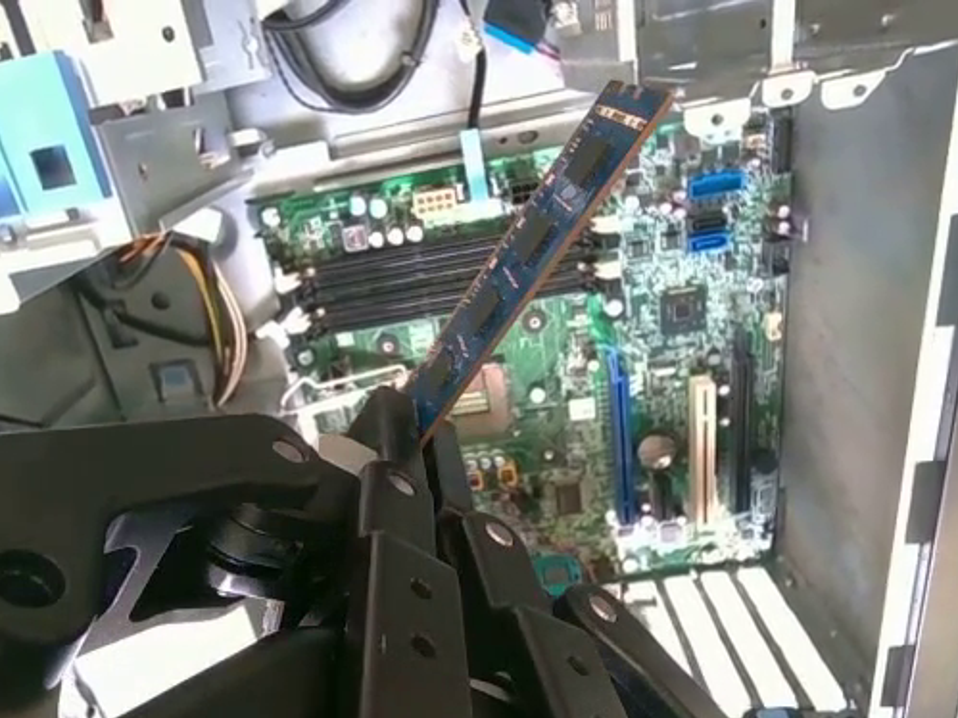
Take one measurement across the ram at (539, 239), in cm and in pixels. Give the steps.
Actual span: about 7.0 cm
Endpoints: (416, 422), (644, 87)
Span in pixels = sqrt((644 - 416)^2 + (422 - 87)^2) = 405 px
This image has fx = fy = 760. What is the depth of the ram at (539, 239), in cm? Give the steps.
Distance from the camera = focal length * actual span / span in pixels = 760 * 7.0 / 405 = 13.1 cm
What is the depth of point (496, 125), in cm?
34.6
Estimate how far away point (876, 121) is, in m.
0.265
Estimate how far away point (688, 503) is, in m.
0.415
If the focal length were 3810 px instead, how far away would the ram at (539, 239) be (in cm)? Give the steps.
Distance from the camera = focal length * actual span / span in pixels = 3810 * 7.0 / 405 = 65.9 cm
